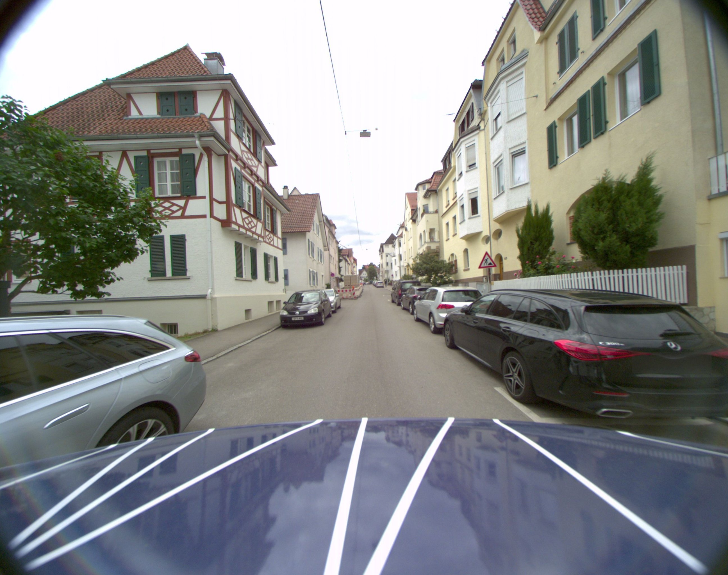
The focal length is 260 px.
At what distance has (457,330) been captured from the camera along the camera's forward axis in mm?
5432

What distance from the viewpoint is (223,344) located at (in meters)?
8.10

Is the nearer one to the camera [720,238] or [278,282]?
[720,238]

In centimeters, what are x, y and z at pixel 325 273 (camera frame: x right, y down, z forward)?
(-529, -228, 3369)

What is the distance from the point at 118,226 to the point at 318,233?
26205 millimetres

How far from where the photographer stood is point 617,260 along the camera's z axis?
6.29 meters

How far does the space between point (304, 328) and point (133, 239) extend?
6493 mm

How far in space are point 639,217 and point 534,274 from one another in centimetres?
373

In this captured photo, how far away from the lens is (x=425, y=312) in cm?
861

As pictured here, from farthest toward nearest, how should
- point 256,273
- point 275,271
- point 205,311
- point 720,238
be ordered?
point 275,271, point 256,273, point 205,311, point 720,238

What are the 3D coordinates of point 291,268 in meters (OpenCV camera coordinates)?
(-7.06, -2.06, 24.31)

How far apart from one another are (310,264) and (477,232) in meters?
15.6

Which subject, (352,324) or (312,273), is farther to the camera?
(312,273)

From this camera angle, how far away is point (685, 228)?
6.03 m

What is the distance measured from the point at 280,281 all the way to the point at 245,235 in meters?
5.46

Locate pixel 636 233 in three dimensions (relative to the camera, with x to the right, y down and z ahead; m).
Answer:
(6.37, -1.33, 6.01)

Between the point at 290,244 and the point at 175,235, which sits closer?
the point at 175,235

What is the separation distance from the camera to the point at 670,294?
239 inches

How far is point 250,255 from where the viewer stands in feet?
41.5

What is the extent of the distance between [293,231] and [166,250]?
14.8 meters

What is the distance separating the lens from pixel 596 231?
6.42 metres

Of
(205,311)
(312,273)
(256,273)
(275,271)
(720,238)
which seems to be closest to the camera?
(720,238)

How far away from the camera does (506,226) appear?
1373 cm
